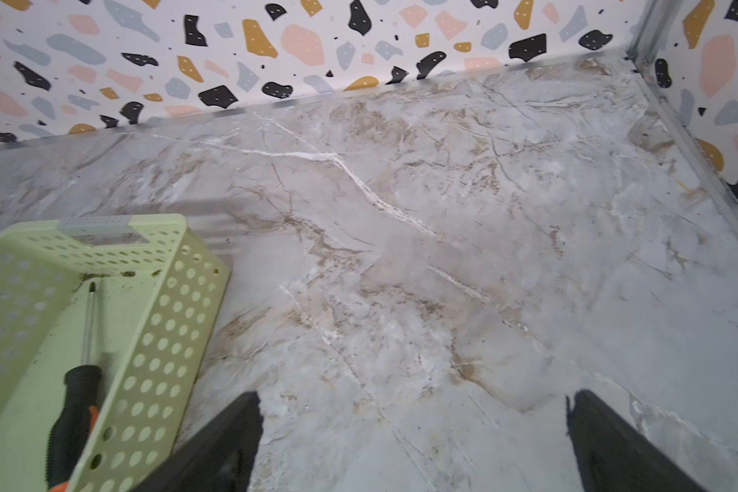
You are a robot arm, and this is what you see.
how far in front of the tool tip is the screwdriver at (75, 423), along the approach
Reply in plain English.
The approach depth from the fingertips to the screwdriver at (75, 423) is about 106 millimeters.

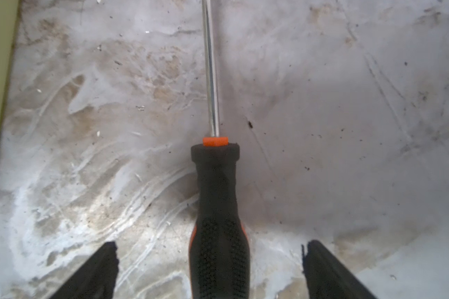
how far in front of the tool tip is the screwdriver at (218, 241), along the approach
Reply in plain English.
The approach depth from the fingertips to the screwdriver at (218, 241) is about 10 millimeters.

